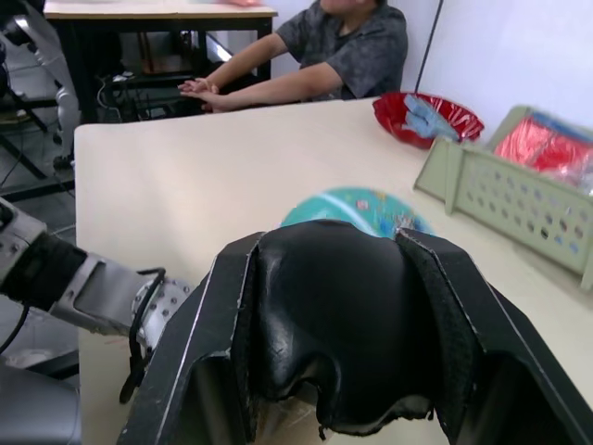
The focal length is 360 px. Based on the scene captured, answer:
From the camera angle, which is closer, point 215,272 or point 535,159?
point 215,272

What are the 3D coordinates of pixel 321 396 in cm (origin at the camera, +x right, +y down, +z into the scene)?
(0.4, 3.1, 6.3)

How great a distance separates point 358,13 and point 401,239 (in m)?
1.316

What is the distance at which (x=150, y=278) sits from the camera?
0.328 meters

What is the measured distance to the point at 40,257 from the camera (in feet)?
0.950

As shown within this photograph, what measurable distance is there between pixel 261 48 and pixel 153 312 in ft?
4.148

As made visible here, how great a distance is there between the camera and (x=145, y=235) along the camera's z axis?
487mm

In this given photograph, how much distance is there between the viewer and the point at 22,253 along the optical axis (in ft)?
0.926

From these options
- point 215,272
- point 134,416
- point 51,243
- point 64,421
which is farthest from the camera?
point 64,421

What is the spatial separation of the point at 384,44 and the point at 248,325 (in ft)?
3.946

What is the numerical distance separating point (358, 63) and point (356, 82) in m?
0.057

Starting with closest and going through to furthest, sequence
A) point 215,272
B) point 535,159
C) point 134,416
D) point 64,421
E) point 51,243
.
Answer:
point 134,416 < point 215,272 < point 51,243 < point 64,421 < point 535,159

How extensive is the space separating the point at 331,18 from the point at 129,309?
4.316ft

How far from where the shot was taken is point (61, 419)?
0.438 m

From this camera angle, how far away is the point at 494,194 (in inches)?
21.02

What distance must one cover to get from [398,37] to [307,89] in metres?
0.327

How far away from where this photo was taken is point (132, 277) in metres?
0.327

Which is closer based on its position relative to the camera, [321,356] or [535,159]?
[321,356]

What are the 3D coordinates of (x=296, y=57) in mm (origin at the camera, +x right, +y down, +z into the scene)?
(-7, -657, 1450)

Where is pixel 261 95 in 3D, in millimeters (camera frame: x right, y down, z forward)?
(-114, -382, 1105)

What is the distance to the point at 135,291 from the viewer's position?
320 millimetres

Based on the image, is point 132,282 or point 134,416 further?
point 132,282

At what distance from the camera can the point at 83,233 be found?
0.478m
